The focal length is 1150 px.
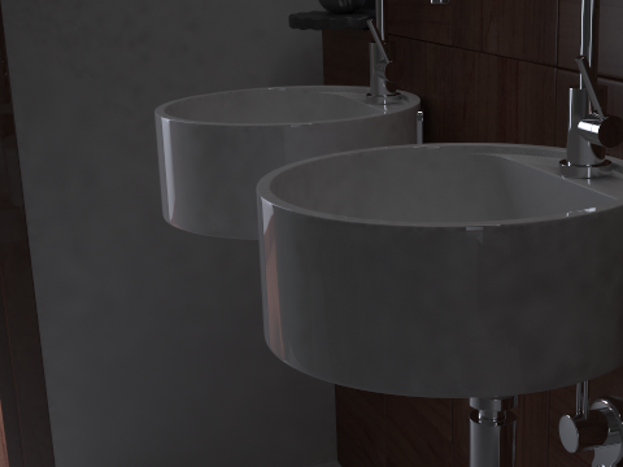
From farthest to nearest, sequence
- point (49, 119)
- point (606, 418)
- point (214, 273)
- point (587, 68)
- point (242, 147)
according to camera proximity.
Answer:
point (214, 273)
point (49, 119)
point (242, 147)
point (606, 418)
point (587, 68)

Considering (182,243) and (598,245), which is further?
(182,243)

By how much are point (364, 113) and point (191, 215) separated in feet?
1.13

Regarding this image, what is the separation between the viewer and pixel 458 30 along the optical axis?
167 centimetres

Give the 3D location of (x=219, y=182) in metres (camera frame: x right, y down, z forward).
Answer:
(-0.13, -0.07, 1.66)

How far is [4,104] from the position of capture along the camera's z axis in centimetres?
214

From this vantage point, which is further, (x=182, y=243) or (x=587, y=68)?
(x=182, y=243)

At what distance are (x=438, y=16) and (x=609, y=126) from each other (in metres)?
0.58

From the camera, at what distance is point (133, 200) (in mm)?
2255

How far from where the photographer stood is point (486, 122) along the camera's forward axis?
1.61m

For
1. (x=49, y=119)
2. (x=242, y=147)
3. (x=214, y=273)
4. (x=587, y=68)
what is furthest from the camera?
(x=214, y=273)

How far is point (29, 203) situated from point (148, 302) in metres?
0.31

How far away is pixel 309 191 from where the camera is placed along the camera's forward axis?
135 centimetres

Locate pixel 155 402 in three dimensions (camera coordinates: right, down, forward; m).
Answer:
(-0.32, 0.35, 2.36)

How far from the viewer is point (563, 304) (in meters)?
1.06

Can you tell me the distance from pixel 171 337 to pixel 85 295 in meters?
0.20

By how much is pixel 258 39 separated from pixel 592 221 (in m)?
1.30

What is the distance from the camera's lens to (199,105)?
1.93 m

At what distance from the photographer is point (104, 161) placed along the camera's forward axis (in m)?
2.22

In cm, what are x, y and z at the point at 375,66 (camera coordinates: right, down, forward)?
(10, -26, 183)

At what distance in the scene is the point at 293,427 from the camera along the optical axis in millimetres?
2472

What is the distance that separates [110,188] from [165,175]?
509mm

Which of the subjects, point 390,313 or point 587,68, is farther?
point 587,68
